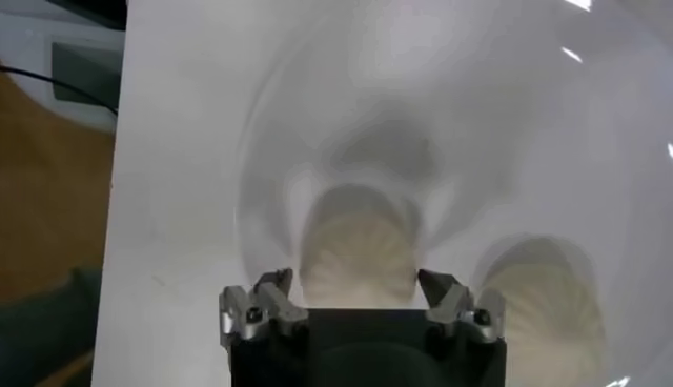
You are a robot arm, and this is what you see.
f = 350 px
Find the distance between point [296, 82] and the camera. 22.5 centimeters
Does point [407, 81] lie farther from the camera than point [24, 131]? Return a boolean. false
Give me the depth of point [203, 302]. 25.6 centimeters
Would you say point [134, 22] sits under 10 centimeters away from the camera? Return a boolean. false
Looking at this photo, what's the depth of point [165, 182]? 25.2 centimeters
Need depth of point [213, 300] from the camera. 25.6 centimeters
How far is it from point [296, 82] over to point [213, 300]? 16.8 centimeters
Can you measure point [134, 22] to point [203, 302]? 21.0 centimeters
